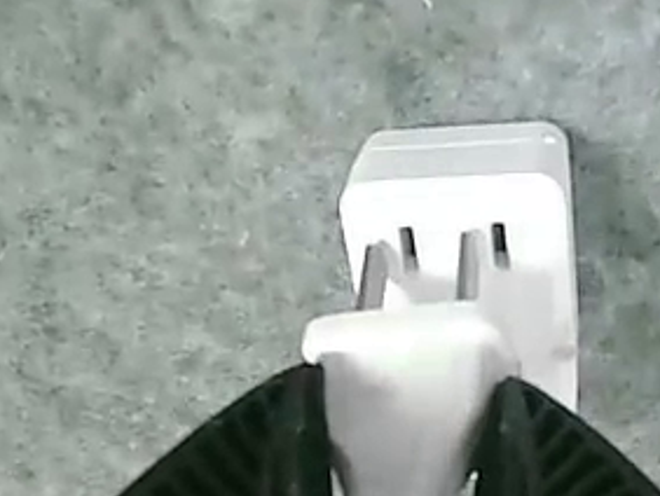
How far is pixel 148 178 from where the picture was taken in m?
0.161

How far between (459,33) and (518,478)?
60mm

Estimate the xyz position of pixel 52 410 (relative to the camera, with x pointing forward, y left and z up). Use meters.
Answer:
(0.193, 0.048, -0.028)

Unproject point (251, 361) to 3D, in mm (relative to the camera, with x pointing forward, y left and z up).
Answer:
(177, 13, -19)

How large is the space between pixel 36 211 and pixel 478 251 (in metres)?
0.074

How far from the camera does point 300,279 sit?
0.542ft

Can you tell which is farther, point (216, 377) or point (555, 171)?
point (216, 377)

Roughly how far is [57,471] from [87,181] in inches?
2.53

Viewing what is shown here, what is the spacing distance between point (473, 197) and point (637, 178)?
27mm

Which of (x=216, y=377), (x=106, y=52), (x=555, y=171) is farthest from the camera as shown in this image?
(x=216, y=377)

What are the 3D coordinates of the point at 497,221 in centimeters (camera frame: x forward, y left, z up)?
(13.2, -2.1, 0.3)

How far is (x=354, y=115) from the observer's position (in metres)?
0.148

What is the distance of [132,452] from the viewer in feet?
0.639

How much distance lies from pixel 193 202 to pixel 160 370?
0.035 metres

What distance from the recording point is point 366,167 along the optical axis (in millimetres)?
139

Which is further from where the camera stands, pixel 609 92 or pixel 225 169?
pixel 225 169

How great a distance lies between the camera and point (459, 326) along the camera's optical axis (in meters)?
0.118

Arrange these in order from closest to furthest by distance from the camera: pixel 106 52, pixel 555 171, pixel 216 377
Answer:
pixel 555 171 → pixel 106 52 → pixel 216 377

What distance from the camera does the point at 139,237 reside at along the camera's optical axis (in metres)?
0.168

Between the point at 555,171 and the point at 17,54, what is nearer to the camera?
the point at 555,171

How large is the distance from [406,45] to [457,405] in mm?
51

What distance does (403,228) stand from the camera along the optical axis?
136mm

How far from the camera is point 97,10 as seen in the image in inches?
5.83
